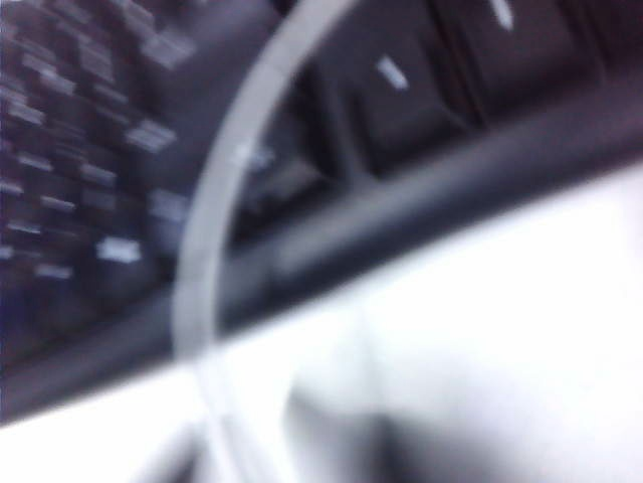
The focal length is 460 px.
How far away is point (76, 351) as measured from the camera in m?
0.114

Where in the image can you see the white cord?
(216, 231)

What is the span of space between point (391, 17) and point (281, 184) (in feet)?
0.116

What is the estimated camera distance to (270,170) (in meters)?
0.089

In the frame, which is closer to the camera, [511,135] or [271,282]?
[511,135]

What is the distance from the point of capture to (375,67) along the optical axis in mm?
80

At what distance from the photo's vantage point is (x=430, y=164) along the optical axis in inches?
2.96

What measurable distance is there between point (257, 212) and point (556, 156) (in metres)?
0.054

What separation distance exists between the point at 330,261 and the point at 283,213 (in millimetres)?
13

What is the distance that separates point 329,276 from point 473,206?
30mm

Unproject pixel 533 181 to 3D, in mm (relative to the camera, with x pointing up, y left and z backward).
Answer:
(9, -32, -72)

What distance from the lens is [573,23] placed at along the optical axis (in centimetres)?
6.5

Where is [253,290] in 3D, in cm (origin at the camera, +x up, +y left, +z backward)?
(-1.0, 1.5, -9.4)

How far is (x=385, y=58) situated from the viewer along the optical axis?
0.079 metres

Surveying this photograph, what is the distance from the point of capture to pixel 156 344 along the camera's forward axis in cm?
10.6

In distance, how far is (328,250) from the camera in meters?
0.086

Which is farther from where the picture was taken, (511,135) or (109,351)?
(109,351)
